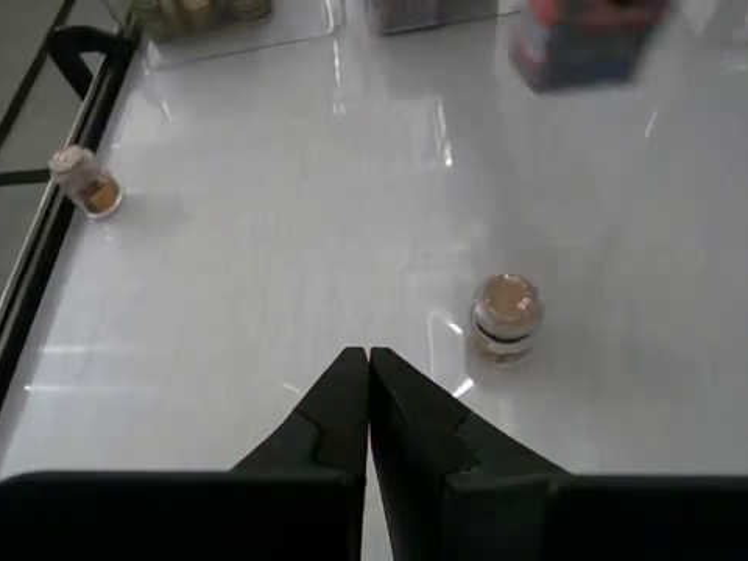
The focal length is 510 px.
Please work out how wide the small cork-topped jar at (505, 314) is.
A) 4 centimetres
B) 6 centimetres
Answer: A
What's the camera's distance to the small cork-topped jar at (505, 314)?
A) 27 centimetres
B) 15 centimetres
Answer: A
